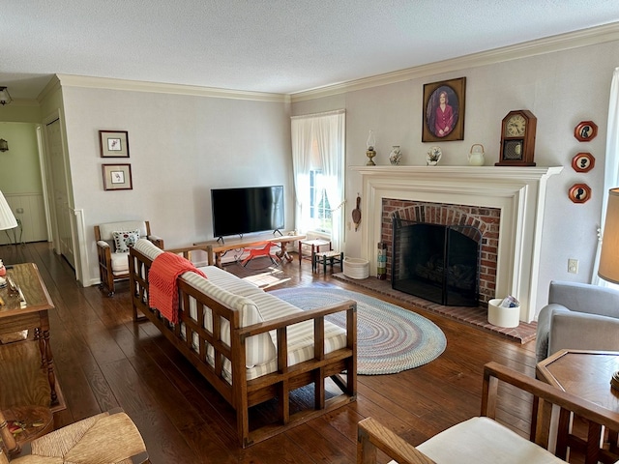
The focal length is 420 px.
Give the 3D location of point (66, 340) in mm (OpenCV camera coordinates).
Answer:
(-2098, 939, 3637)

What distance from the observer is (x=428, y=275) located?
192 inches

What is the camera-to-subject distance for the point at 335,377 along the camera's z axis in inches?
113

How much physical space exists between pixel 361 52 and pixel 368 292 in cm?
256

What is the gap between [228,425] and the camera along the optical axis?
2.46 metres

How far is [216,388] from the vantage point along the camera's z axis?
2.51 m

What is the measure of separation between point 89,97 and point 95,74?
0.33 metres

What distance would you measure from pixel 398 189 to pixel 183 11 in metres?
3.02

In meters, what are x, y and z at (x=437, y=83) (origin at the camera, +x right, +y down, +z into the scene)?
(1.35, -1.56, 4.43)

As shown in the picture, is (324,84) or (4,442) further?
(324,84)

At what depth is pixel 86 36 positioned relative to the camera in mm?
3275

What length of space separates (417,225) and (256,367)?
3.13 m

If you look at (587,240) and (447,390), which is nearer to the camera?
(447,390)

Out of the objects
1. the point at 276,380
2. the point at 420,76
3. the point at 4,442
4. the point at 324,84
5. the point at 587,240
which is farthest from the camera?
the point at 324,84

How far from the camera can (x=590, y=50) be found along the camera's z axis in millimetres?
3307

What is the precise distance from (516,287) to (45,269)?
614cm

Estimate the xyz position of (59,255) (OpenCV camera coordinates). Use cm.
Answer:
(-413, 39, 696)

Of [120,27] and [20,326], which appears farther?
[120,27]

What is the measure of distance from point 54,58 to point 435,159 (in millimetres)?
3857

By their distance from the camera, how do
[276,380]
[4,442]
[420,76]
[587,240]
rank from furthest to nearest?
[420,76] > [587,240] > [276,380] > [4,442]

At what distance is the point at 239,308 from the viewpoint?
2230mm

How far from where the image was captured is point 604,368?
6.41 feet

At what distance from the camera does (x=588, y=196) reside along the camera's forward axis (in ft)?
11.2
